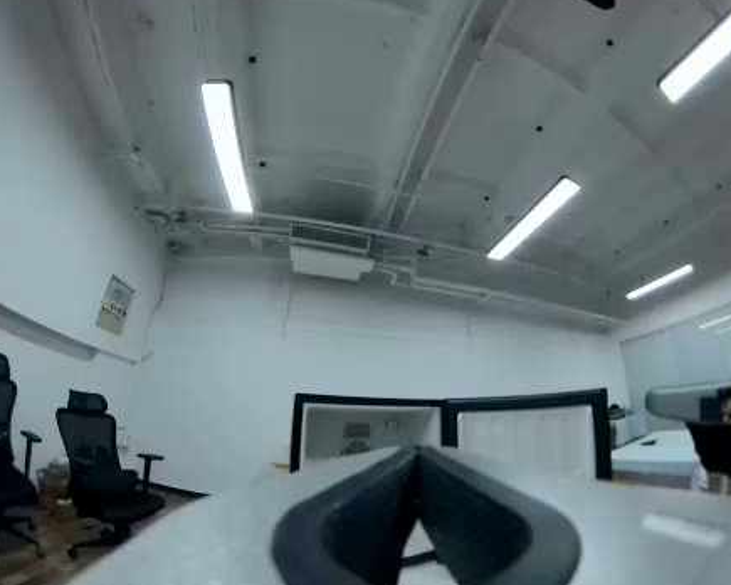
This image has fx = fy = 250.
[request] I want to know how far the fridge @ 363,432 is from the camera.
[reply] 0.76 meters.
[request] Need to know the nearer one: the spot at pixel 244,175 or the spot at pixel 345,288.
[reply] The spot at pixel 244,175.
[request] With the spot at pixel 294,121 as zero, what's the depth of the spot at pixel 333,365?
[reply] 0.85 meters.
[request] How far away from the viewer does the spot at pixel 224,416 sit?
[reply] 2.47 meters.
[request] Tell me how far into the scene the spot at pixel 614,384 sits, measured from the camera.
[reply] 3.47 meters.
[request] what's the real distance the spot at pixel 224,416 to the spot at pixel 333,365
[reply] 1.37 meters.
[request] What distance is there between the spot at pixel 244,175 and the fridge @ 363,432?
[reply] 2.03 meters.
